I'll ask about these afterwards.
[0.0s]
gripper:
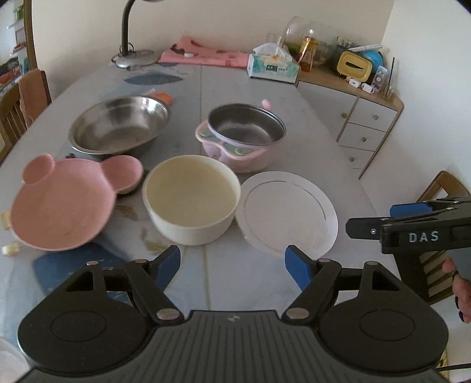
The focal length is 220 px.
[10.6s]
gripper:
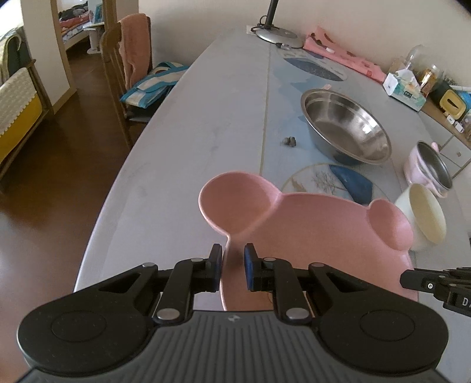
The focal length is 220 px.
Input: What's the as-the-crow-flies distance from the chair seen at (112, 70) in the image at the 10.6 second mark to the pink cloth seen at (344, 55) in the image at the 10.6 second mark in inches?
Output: Approx. 36.7 in.
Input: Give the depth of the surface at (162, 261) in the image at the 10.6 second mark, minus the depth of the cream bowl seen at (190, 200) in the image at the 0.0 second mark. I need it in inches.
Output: -2.2 in.
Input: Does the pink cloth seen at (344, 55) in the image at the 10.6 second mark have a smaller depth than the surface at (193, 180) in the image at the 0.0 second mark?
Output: No.
